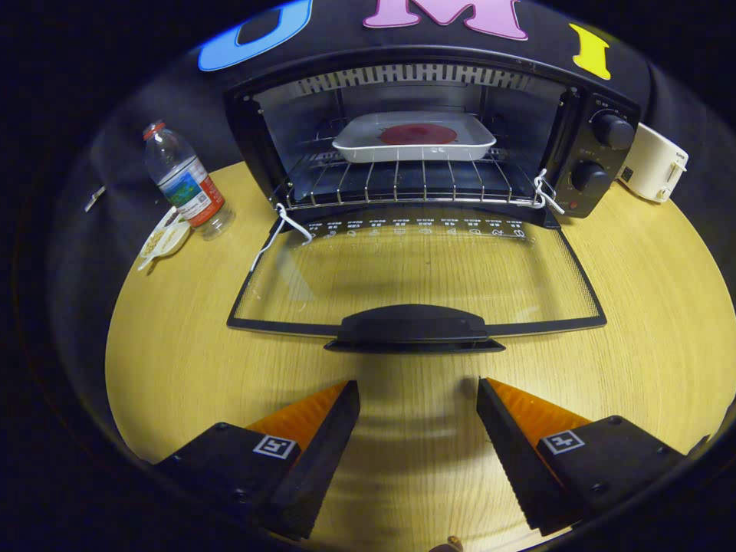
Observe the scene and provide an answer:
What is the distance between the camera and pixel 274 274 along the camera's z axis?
208 mm

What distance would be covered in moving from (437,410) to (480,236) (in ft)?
0.54

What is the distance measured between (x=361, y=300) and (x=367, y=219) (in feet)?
0.30

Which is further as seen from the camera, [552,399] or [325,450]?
[552,399]

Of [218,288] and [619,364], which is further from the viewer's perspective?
[218,288]

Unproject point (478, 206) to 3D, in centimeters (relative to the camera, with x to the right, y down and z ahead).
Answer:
(9.6, -7.3, 19.9)

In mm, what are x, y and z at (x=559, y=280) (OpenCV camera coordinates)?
(160, 4, 163)

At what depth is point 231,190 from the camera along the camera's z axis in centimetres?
34.0

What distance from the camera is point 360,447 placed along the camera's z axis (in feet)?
0.41

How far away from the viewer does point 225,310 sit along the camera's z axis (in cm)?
20.2

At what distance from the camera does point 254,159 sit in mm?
177

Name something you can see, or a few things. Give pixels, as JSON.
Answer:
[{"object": "clear water bottle", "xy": [185, 180]}, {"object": "wooden table", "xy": [173, 352]}, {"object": "black toaster oven", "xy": [427, 139]}, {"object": "small white dish", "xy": [165, 240]}, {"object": "wire rack", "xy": [412, 185]}, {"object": "white appliance", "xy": [653, 163]}]

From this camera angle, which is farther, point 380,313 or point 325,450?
point 380,313

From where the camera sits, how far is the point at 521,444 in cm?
5.7

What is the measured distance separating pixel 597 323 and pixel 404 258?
17.3 cm

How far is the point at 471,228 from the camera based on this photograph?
0.670 feet

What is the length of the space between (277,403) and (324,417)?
0.245ft

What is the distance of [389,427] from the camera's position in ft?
0.43
